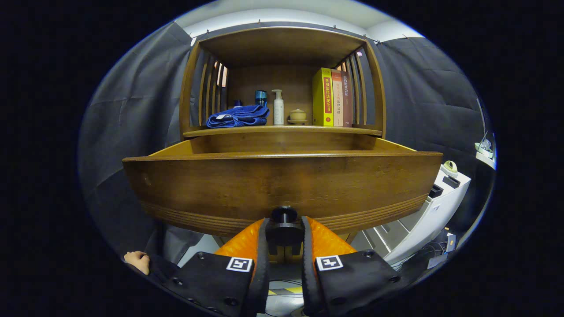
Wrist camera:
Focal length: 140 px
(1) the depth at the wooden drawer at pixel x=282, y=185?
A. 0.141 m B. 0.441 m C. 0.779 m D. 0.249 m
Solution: A. 0.141 m
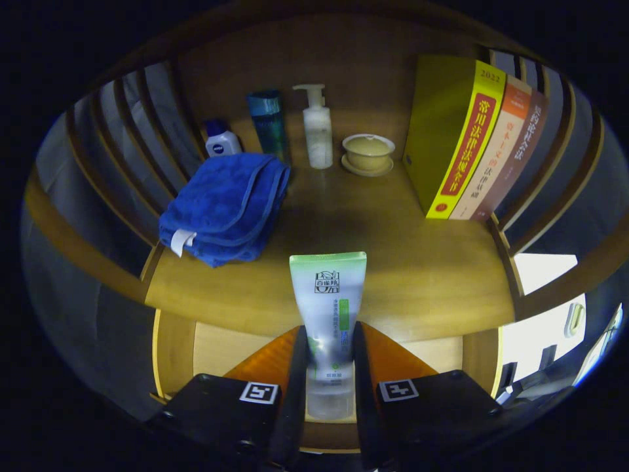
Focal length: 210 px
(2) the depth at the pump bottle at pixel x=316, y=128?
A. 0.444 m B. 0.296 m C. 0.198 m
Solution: B. 0.296 m
